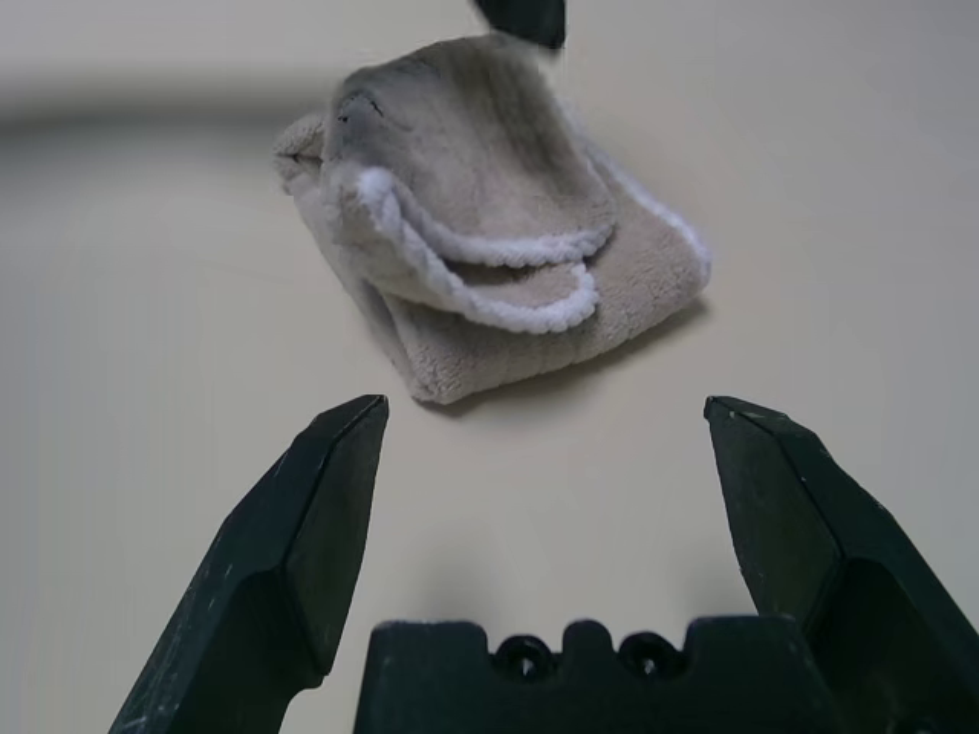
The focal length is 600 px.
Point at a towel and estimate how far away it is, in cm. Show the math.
Pixel: (500, 256)
Edge pixels: (393, 61), (583, 359)
Span in the image = √((583 − 393)² + (359 − 61)²) = 353 px
Actual span ≈ 14.1 cm
Distance from the camera = focal length × actual span / span in the image = 600 × 14.1 / 353 = 24.0 cm
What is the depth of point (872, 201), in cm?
34.2
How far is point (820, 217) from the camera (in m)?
0.32
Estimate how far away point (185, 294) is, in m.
0.23
